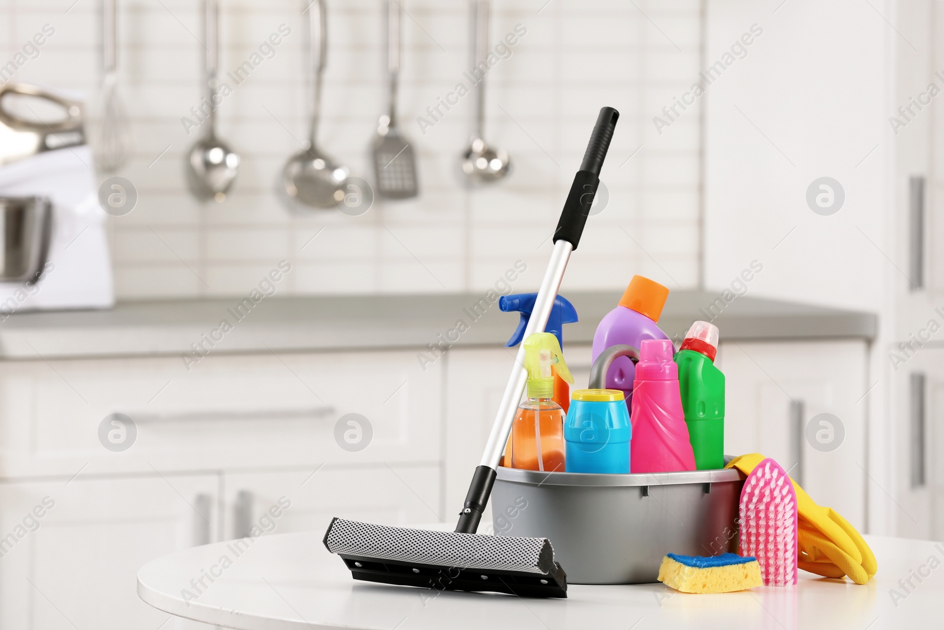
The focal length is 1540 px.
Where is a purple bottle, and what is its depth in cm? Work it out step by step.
Location: (630, 329)
Opposite edges: (609, 388), (648, 278)
Span in the image = √((648 - 609)² + (388 - 278)²) = 117 px
True span ≈ 12.6 cm
Depth = focal length × true span / span in the image = 1540 × 12.6 / 117 = 165.8 cm
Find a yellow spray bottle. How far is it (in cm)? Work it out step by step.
Location: (540, 408)
Opposite edges: (536, 469), (546, 332)
Span in the image = √((546 - 536)² + (469 - 332)²) = 137 px
True span ≈ 14.2 cm
Depth = focal length × true span / span in the image = 1540 × 14.2 / 137 = 159.6 cm
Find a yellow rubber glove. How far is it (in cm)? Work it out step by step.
Location: (823, 535)
Opposite edges: (740, 456), (867, 579)
Span in the image = √((867 - 740)² + (579 - 456)²) = 177 px
True span ≈ 18.1 cm
Depth = focal length × true span / span in the image = 1540 × 18.1 / 177 = 157.5 cm
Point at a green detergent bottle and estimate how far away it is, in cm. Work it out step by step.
Location: (701, 395)
Opposite edges: (698, 321), (709, 469)
Span in the image = √((709 - 698)² + (469 - 321)²) = 148 px
True span ≈ 15.3 cm
Depth = focal length × true span / span in the image = 1540 × 15.3 / 148 = 159.2 cm
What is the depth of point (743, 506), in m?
1.571
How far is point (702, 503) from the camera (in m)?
1.564
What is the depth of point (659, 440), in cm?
156.8
